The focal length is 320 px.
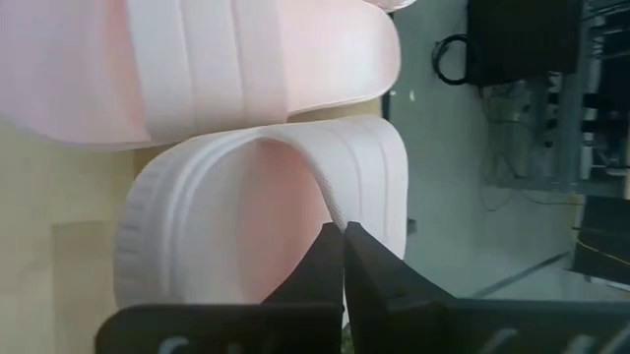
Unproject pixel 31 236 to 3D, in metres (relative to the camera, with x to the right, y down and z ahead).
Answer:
(-0.237, 0.048, 0.265)

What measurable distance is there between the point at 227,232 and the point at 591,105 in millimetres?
2755

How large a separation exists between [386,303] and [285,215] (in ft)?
0.272

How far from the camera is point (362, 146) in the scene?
13.3 centimetres

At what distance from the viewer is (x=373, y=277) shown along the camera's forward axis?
6.8 cm

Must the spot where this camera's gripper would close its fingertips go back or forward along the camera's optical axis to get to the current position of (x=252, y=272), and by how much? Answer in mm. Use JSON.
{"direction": "forward", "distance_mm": 25}

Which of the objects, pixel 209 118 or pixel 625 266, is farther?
pixel 625 266

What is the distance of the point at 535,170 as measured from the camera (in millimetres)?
2310

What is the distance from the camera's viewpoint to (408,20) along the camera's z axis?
1.802 metres

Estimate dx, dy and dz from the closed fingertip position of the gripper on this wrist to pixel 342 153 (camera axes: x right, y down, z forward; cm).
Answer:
(0.1, -2.8, 1.5)

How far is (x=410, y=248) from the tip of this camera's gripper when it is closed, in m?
2.083

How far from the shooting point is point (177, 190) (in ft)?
0.376

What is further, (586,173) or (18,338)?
(586,173)

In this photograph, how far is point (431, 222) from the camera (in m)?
2.162

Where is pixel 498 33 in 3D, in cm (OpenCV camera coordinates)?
(116.7, -91.6, 198.5)

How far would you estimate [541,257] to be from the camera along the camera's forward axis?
11.546ft

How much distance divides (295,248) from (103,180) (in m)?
0.241

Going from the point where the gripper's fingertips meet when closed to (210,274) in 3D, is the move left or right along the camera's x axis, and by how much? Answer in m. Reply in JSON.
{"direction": "left", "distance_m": 0.050}

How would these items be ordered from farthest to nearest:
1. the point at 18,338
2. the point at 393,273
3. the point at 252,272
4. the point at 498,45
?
the point at 498,45, the point at 18,338, the point at 252,272, the point at 393,273

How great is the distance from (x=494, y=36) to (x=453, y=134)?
0.652 metres

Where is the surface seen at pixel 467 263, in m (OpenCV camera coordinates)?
(1.233, 0.672, 2.537)

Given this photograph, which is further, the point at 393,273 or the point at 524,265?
the point at 524,265

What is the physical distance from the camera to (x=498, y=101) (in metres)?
2.418

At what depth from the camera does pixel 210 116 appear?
0.151 meters

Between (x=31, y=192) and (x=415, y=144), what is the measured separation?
1916 millimetres

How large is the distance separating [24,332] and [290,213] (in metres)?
0.293

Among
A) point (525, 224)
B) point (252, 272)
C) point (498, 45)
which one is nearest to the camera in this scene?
point (252, 272)
